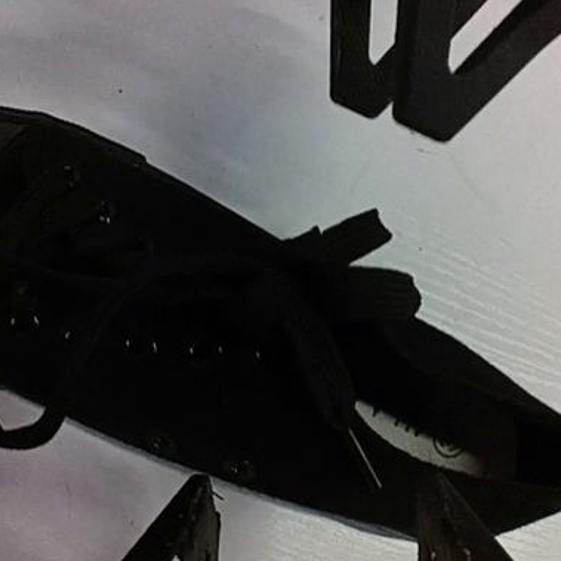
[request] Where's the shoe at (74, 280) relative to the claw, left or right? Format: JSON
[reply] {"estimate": "left"}
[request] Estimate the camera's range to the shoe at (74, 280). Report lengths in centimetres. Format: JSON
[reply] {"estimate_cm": 11.6}
